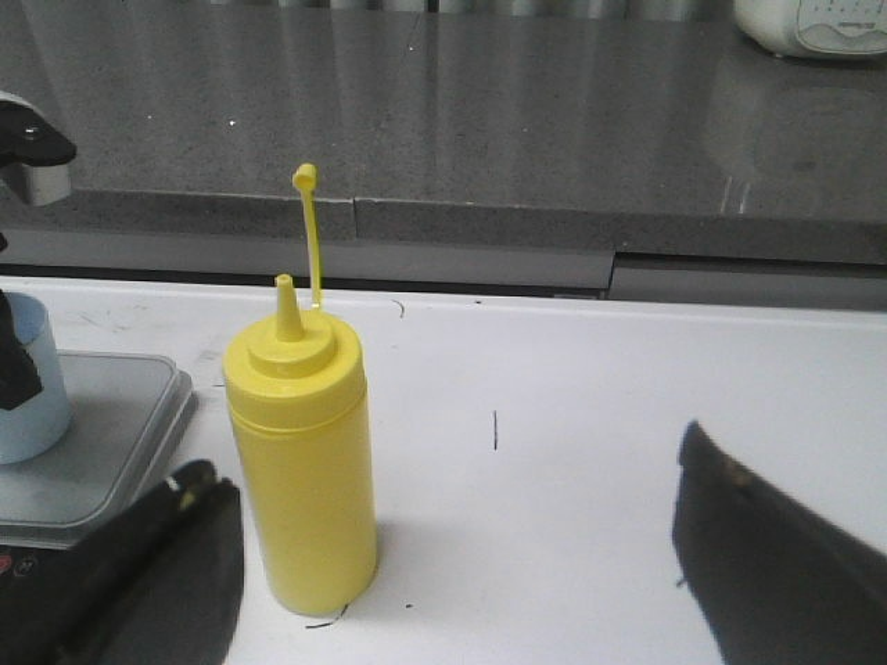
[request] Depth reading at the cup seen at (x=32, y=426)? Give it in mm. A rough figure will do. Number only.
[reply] 396
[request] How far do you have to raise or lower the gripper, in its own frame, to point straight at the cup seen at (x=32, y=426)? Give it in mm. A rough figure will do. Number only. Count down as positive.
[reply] 127
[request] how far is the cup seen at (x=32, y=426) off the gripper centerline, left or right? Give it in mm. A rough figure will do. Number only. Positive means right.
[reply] -239
